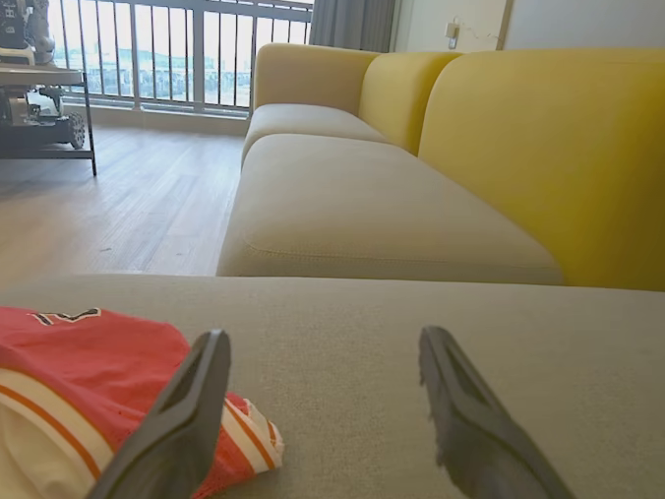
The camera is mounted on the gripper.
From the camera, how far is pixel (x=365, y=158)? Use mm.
About 1292 millimetres

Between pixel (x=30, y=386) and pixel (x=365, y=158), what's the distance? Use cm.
About 112.5 centimetres

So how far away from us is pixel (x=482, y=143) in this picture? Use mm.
About 1170 millimetres

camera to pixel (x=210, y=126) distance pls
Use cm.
About 338.8 centimetres

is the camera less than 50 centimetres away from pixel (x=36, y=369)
Yes

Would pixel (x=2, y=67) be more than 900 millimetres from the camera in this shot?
Yes

